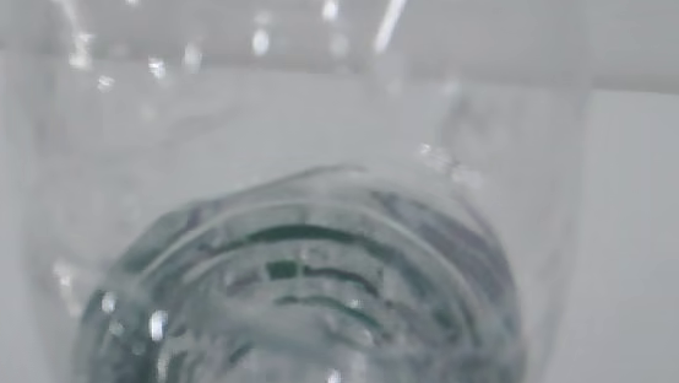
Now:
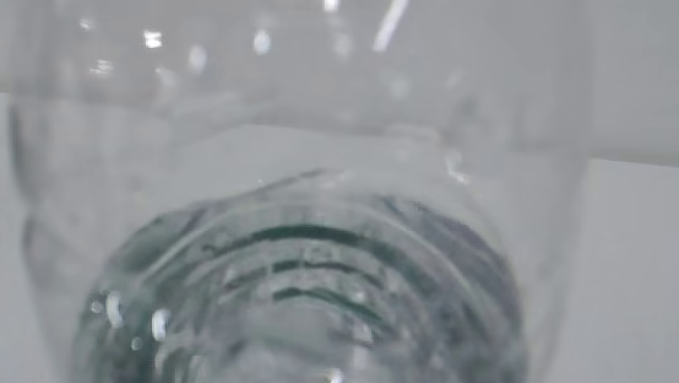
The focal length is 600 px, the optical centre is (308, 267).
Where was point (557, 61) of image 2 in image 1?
out of view
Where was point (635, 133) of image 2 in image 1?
[647, 63]
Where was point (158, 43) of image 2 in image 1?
out of view
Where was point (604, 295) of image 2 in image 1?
[632, 243]
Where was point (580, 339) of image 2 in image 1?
[609, 296]
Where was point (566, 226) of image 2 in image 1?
[578, 168]
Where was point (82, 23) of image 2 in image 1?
out of view
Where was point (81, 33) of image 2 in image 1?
out of view
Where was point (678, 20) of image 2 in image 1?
out of view
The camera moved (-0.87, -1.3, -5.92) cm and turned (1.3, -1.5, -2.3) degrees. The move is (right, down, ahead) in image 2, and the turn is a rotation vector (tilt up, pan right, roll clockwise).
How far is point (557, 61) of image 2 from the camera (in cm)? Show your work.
Same point in image 1: out of view, so can't triangulate
Depth by eye ≈ 38.3 cm
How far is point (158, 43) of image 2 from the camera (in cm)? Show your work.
Same point in image 1: out of view, so can't triangulate
Depth by eye ≈ 40.7 cm
